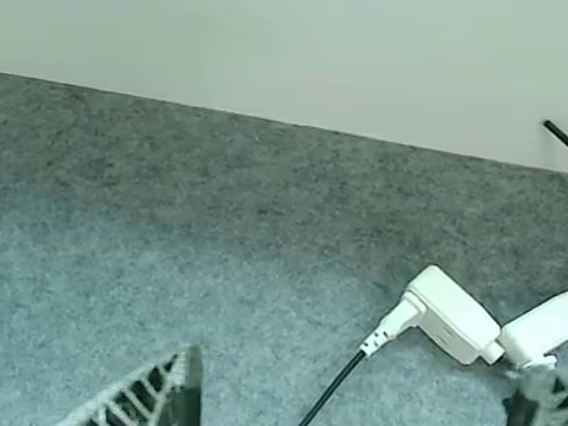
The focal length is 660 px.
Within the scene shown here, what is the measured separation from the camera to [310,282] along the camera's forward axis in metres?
0.375

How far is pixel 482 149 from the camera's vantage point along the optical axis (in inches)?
16.48

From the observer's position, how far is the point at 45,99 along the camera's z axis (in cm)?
43.5

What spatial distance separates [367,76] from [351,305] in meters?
0.133

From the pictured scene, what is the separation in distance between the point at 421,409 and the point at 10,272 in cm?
23.9

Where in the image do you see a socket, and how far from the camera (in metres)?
[451, 317], 0.336 metres

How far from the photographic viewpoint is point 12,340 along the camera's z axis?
34.8 centimetres

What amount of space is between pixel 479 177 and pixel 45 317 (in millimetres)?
271

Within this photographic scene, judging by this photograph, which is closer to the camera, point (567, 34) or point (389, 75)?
point (567, 34)

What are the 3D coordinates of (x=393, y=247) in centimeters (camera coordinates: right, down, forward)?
(6.4, 2.0, 39.0)

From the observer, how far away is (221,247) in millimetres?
384

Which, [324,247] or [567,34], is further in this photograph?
[324,247]

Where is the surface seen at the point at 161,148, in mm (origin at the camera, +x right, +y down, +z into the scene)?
(-78, -41, 419)

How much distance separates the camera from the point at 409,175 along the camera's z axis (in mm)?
415

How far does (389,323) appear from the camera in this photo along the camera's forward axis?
34.1 cm

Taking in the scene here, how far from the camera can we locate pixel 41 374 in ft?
1.113

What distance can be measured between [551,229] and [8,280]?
0.318 m
